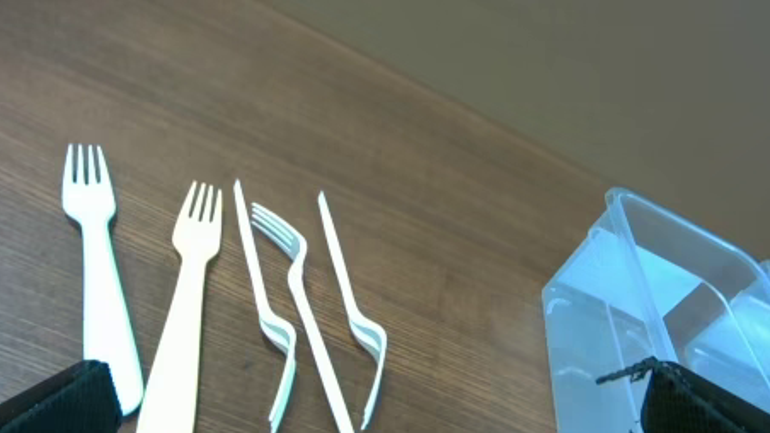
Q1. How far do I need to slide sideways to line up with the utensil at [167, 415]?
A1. Left: 3.6 inches.

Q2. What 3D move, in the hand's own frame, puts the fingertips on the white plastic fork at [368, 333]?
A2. Left: 0.3 inches; down: 5.4 inches; forward: 6.9 inches.

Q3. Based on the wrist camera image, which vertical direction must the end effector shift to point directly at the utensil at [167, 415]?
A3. Down.

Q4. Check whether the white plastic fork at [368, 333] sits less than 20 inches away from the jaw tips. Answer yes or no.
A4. Yes.

